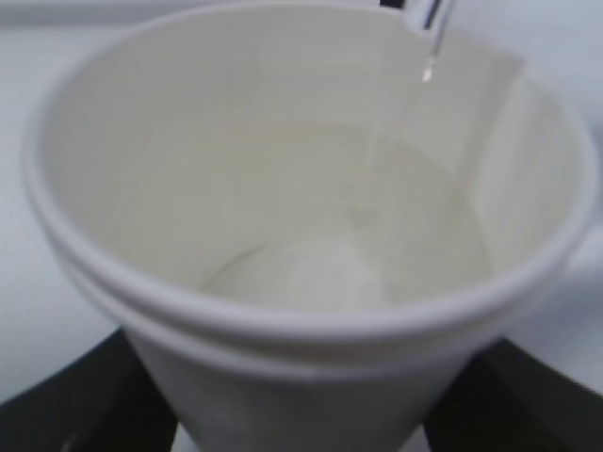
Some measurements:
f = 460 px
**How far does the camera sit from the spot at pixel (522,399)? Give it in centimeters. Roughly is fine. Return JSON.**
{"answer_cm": 7}

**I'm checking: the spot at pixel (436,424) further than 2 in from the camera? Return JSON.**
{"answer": true}

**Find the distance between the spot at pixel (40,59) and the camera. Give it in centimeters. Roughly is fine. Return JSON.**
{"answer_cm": 31}

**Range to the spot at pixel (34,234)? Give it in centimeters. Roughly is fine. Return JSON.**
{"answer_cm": 19}

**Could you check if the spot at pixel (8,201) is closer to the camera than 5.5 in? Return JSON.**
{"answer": false}

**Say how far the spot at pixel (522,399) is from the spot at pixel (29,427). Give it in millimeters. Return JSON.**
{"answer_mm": 68}

